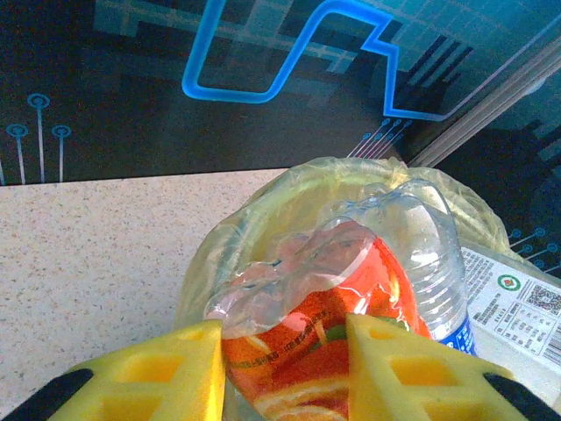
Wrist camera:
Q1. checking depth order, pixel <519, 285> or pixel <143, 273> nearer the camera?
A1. pixel <519, 285>

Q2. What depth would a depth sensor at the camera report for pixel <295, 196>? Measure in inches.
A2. 7.1

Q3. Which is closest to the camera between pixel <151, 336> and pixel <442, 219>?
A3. pixel <442, 219>

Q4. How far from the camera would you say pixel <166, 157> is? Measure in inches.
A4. 18.0

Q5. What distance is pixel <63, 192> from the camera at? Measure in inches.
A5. 15.9

